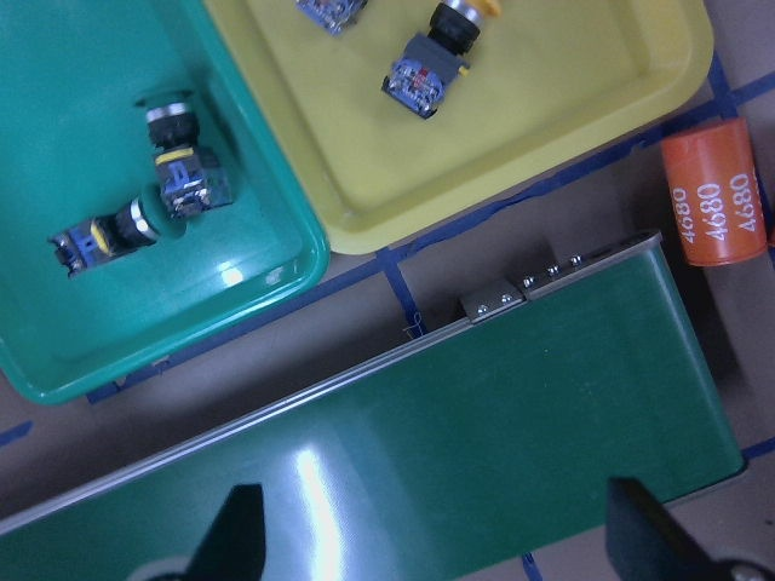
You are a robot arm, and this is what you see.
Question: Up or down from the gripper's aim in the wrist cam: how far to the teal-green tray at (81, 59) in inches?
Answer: 7.2 inches up.

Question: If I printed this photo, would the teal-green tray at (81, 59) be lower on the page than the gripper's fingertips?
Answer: No.

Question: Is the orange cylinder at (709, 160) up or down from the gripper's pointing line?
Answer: Up.

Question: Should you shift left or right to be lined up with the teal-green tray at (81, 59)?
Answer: Left.

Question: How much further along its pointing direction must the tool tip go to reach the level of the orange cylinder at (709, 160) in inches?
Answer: 6.9 inches.

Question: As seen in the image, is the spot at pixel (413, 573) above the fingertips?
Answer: No.

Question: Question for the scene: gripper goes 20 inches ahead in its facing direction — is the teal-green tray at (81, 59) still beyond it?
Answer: No.

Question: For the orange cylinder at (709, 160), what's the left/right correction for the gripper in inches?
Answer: 6.7 inches right.

